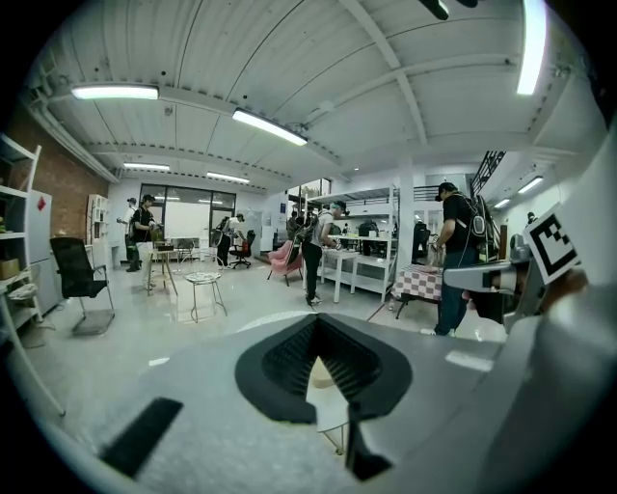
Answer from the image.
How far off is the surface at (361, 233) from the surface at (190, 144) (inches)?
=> 150.2 inches
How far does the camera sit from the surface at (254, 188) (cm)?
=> 467.4 centimeters
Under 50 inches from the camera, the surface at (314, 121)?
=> Nope
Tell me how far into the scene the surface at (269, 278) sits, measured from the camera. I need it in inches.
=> 117.0 inches
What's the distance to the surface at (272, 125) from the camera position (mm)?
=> 1601 millimeters
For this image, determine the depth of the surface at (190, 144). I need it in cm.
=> 208.6 centimeters
